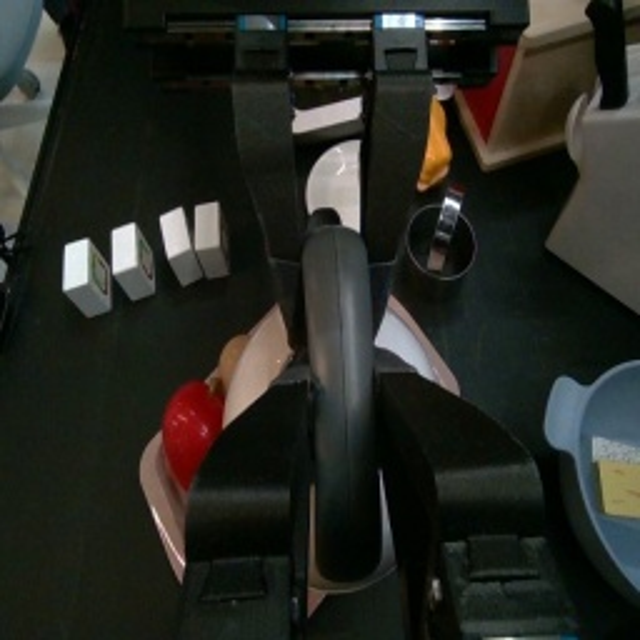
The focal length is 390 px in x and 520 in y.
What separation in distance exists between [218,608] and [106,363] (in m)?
0.359

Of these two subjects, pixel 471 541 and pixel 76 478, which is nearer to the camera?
pixel 471 541

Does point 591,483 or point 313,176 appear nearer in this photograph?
point 591,483

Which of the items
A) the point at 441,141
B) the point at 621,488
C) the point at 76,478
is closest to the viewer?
the point at 621,488

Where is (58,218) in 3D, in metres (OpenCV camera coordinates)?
(-0.303, -0.089, 0.452)

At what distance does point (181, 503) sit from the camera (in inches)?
12.20

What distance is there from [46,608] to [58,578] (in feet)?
0.052

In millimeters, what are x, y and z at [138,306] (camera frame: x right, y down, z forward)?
(-183, -11, 397)

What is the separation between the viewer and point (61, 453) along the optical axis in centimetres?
34.1

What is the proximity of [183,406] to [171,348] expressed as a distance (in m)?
0.097

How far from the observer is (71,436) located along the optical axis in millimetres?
347

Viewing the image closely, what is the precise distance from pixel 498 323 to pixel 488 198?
0.389 feet

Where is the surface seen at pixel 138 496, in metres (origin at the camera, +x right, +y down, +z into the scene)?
(-0.150, 0.109, 0.323)

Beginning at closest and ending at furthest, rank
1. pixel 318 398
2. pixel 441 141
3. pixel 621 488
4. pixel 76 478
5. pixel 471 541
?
pixel 471 541, pixel 318 398, pixel 621 488, pixel 76 478, pixel 441 141

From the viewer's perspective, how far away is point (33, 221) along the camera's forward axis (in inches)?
17.80

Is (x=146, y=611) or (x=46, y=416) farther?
(x=46, y=416)

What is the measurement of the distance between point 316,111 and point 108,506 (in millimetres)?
366

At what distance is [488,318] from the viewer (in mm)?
366

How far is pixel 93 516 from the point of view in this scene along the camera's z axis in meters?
0.318

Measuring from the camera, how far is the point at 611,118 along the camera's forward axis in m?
0.284

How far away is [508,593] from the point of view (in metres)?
0.067

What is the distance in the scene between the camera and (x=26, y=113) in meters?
1.370

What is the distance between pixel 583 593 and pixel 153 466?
0.330 meters
